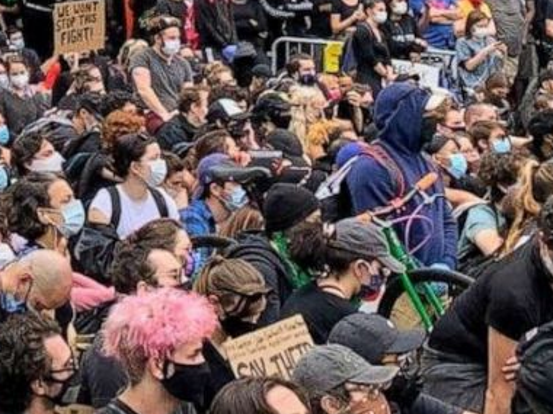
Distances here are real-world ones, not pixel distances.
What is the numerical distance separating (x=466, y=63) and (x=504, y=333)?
47.9 ft

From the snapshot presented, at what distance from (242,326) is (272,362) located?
695 mm

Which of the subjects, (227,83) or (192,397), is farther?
(227,83)

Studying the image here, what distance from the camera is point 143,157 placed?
32.1ft

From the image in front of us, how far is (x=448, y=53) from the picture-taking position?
67.3 feet

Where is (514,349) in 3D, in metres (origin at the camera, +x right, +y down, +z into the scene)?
(0.78, 0.47, 5.95)

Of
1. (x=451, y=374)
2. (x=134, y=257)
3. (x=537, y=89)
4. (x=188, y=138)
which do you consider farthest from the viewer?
(x=537, y=89)

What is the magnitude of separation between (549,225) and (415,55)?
44.5 ft

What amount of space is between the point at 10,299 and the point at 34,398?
159 centimetres

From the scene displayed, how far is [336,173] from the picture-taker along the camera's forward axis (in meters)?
9.71

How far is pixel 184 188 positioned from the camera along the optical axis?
1080 cm

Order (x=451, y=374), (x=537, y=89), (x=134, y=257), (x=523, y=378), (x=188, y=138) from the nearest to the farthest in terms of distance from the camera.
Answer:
1. (x=523, y=378)
2. (x=451, y=374)
3. (x=134, y=257)
4. (x=188, y=138)
5. (x=537, y=89)

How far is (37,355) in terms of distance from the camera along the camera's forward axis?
18.1 ft

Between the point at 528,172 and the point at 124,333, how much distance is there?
12.4 ft

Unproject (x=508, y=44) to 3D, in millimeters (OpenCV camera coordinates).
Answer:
(2813, -1976, 21757)

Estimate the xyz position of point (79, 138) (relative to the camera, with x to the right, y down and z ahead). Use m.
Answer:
(-1.32, -0.46, 11.99)

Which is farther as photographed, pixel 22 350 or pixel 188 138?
pixel 188 138

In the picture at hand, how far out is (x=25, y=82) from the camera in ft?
53.8

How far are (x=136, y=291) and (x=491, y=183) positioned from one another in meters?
2.99

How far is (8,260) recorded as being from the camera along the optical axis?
784 cm

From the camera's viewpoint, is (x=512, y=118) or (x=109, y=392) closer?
(x=109, y=392)

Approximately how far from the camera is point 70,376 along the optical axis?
234 inches

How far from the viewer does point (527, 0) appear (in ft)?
73.0
